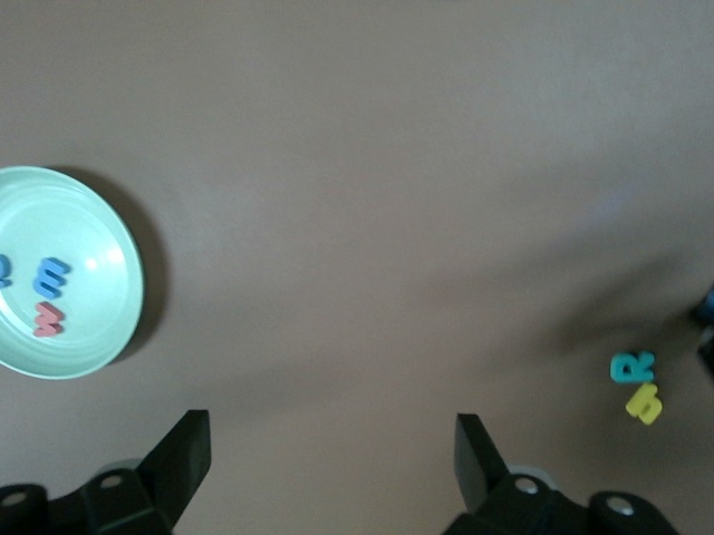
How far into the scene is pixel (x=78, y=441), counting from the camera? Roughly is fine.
~45 cm
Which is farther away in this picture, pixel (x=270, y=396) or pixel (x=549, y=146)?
Pixel (x=270, y=396)
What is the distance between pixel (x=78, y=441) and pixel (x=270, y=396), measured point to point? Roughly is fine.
~22 cm
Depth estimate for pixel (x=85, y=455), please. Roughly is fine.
~45 cm
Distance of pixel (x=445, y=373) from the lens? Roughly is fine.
~41 cm
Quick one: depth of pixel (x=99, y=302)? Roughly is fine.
~41 cm
